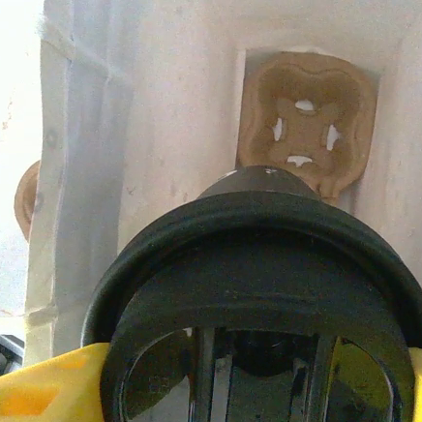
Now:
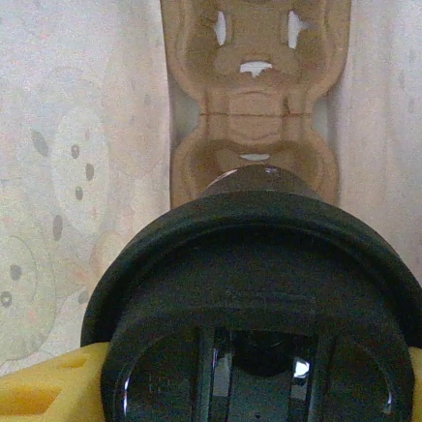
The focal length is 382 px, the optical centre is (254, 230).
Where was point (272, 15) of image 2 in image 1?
[316, 125]
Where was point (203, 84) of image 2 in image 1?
hidden
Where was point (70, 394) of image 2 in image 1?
on the gripper
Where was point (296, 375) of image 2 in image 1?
moved
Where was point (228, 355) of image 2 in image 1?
moved
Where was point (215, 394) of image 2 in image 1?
moved
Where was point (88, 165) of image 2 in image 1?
hidden
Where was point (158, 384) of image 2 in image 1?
moved
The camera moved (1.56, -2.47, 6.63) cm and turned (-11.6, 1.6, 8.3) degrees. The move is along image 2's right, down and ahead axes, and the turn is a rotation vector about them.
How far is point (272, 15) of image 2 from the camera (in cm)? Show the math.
Same point in image 1: (316, 125)
Lens distortion: small
Without the rotation = (316, 125) rotated by (11.6, -1.6, -8.3) degrees = (287, 28)
Disparity in x = 287 - 272 = 15 px
Pixels from centre = 287 - 254 = 33 px
Depth = (focal length · move right - pixels from centre · move ahead) / disparity = (382 · 1.56 - 33 · 6.63) / 15 = (595.92 - 218.79) / 15 = 377.13 / 15 = 25.1 cm
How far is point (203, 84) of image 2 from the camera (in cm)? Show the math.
Same point in image 1: hidden, so can't triangulate
Depth ≈ 24.2 cm
